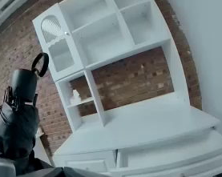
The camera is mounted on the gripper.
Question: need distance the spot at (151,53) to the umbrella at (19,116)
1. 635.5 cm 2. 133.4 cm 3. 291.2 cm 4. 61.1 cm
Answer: 2.

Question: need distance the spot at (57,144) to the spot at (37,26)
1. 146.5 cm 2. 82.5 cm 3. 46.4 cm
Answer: 1.

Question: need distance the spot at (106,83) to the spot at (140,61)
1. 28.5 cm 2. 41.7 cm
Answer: 2.

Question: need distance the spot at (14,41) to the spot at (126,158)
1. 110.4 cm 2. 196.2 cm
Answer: 2.

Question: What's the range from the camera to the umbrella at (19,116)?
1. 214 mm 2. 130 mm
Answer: 2.

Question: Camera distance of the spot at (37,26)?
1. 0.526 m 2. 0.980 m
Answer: 2.

